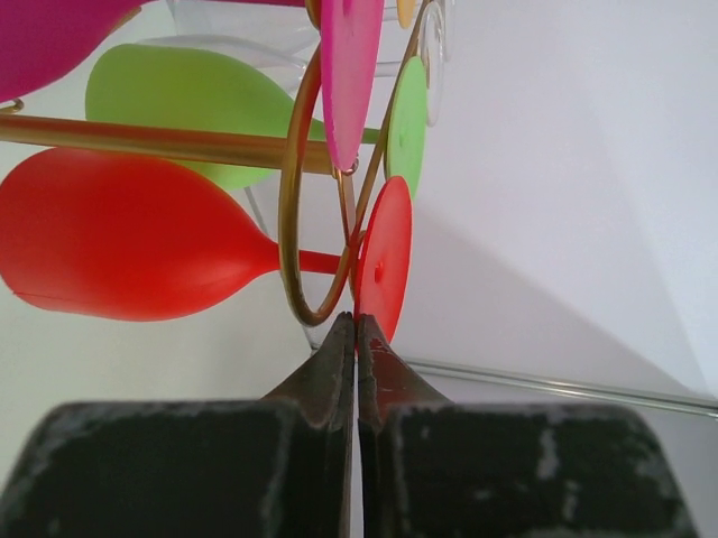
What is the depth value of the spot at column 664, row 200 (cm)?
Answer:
58 centimeters.
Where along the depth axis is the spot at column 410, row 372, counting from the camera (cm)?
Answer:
9 centimeters.
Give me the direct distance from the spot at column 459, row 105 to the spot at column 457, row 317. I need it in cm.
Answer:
48 centimeters.
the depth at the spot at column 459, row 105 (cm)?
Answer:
55 centimeters.
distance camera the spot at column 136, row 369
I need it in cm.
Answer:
52 centimeters.
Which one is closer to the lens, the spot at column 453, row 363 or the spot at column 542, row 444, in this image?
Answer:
The spot at column 542, row 444.
